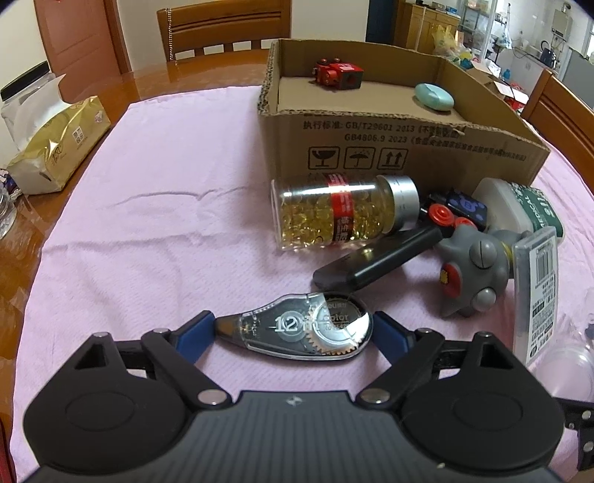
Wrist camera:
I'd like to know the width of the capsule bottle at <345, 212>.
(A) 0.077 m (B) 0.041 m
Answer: B
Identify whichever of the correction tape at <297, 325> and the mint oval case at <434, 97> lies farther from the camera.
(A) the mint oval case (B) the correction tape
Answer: A
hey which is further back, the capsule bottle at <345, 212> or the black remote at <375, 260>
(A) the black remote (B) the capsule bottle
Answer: B
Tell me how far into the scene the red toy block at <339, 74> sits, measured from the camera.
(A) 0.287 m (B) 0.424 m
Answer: A
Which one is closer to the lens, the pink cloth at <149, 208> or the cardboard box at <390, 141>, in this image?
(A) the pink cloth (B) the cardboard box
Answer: B
